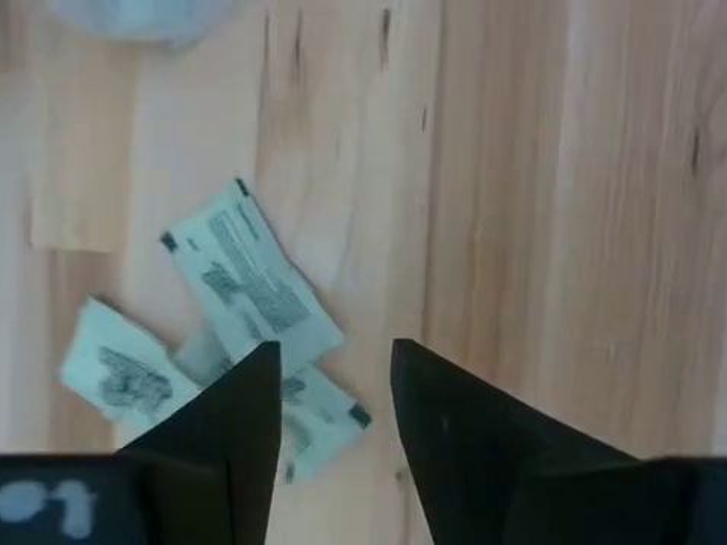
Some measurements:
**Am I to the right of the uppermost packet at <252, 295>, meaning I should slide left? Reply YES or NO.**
YES

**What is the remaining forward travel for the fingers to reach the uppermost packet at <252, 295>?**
It's 45mm.

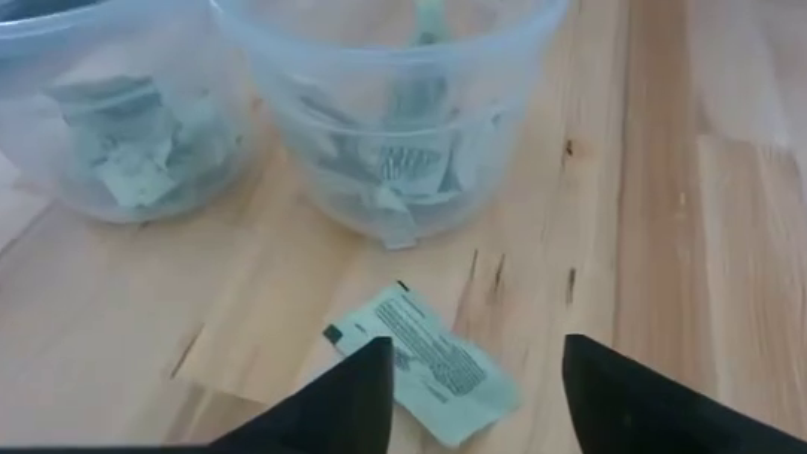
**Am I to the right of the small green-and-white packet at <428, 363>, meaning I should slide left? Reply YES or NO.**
YES

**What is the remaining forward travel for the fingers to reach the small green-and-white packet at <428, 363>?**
It's 42mm.

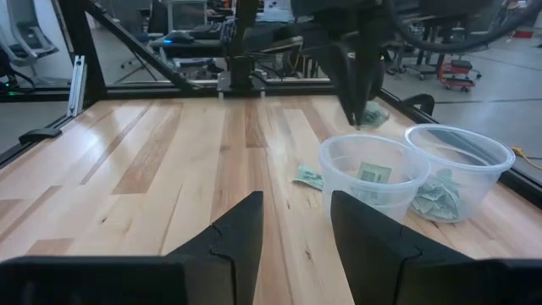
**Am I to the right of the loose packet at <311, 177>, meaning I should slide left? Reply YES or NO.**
NO

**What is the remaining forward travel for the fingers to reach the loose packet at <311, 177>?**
It's 263mm.

